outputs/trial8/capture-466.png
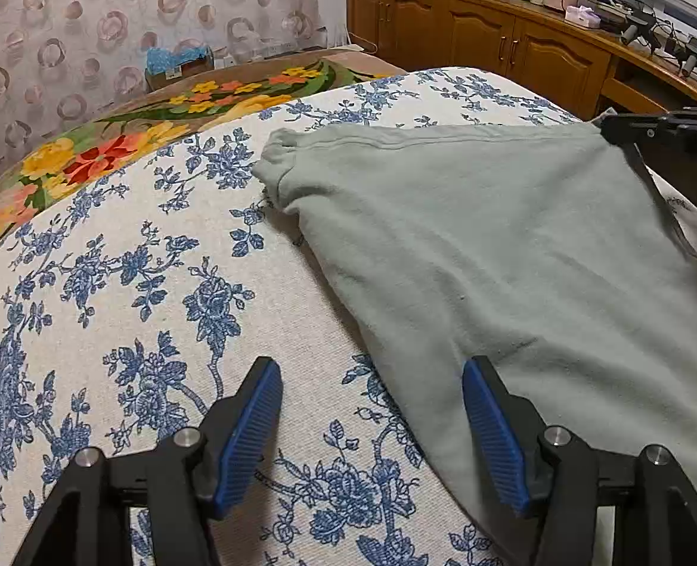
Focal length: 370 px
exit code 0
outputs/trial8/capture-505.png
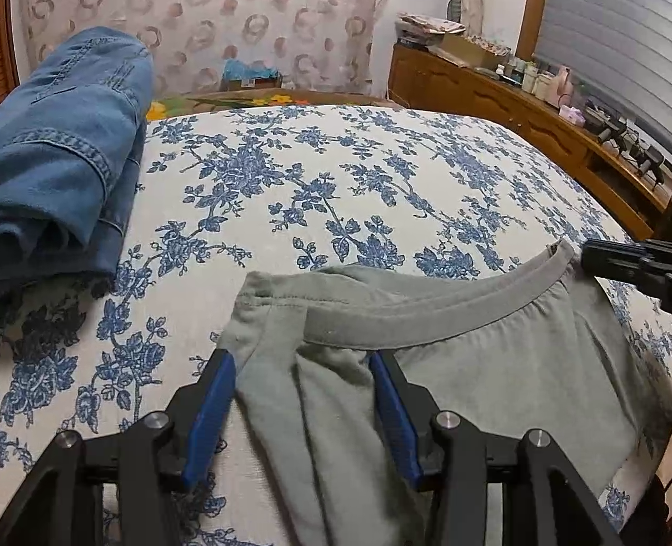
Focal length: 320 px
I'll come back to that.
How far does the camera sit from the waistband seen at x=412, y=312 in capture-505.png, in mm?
That's 134 mm.
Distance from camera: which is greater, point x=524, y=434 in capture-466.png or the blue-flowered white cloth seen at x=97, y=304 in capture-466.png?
That would be the blue-flowered white cloth seen at x=97, y=304 in capture-466.png.
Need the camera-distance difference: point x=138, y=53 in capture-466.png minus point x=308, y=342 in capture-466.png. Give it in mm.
The gap is 1161 mm.
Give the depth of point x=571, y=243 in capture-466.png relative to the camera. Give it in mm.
Maybe 148 mm.
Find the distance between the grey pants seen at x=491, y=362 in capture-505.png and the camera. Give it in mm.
Depth: 131 mm.
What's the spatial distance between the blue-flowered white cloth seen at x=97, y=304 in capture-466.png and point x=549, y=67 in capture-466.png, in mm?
I'd say 1351 mm.
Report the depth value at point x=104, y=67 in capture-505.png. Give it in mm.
Roughly 161 mm.
